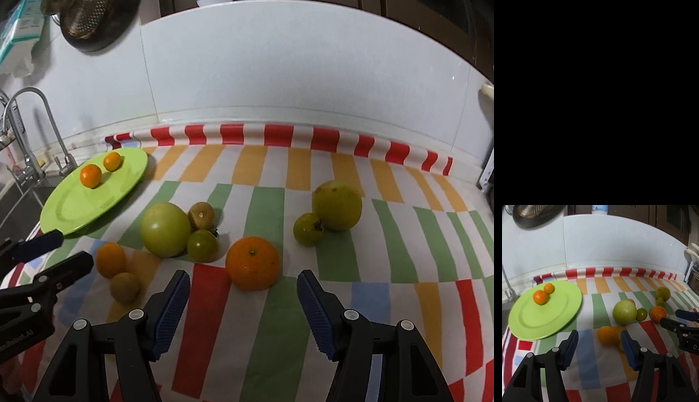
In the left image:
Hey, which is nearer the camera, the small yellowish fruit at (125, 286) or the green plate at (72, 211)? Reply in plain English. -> Between the small yellowish fruit at (125, 286) and the green plate at (72, 211), the one that comes first in depth is the small yellowish fruit.
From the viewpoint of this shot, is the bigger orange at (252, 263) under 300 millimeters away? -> yes
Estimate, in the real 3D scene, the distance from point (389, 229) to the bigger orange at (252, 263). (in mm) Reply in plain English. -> From point (389, 229) to the bigger orange at (252, 263) it is 162 millimeters.
